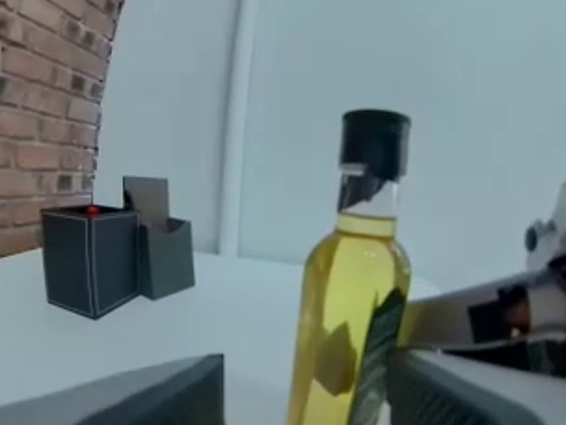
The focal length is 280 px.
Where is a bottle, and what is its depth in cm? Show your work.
Location: (349, 323)
Edge pixels: (302, 289), (405, 306)
Size in the image = sqrt((405 - 302)^2 + (306 - 289)^2) = 104 px
Real size ≈ 4.5 cm
Depth = focal length * real size / size in the image = 280 * 4.5 / 104 = 12.1 cm
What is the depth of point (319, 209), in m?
0.597
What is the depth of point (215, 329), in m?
0.297
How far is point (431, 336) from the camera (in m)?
0.132
